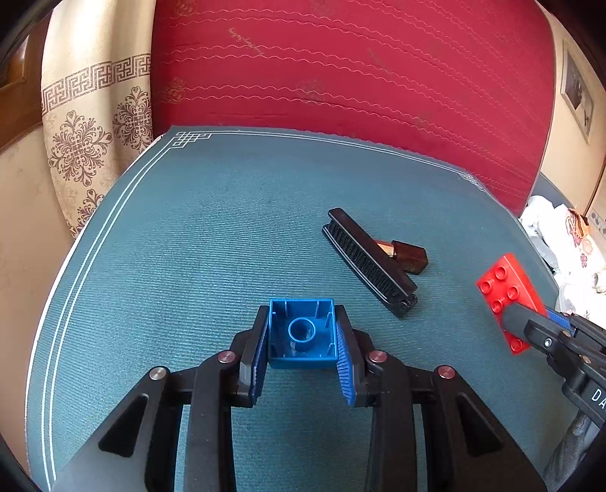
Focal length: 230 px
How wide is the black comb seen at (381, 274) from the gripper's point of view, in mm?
Approx. 28 millimeters.
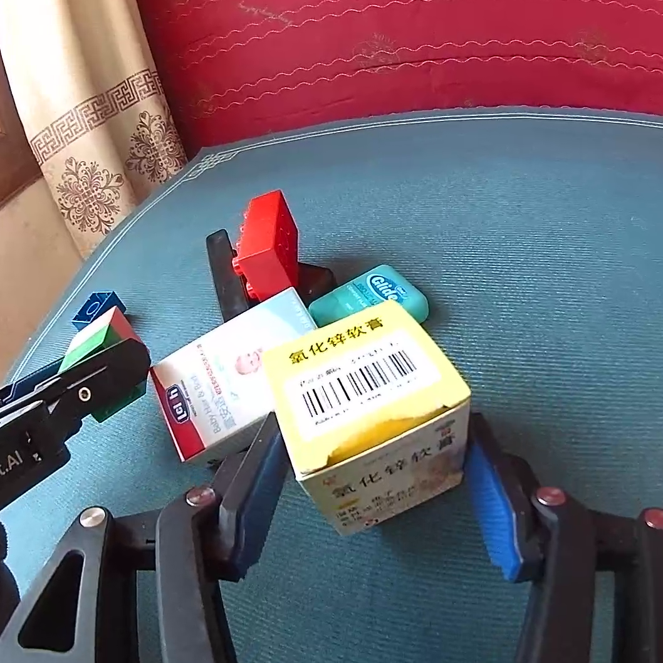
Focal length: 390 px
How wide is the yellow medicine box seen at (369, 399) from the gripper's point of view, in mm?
Approx. 45 millimeters.
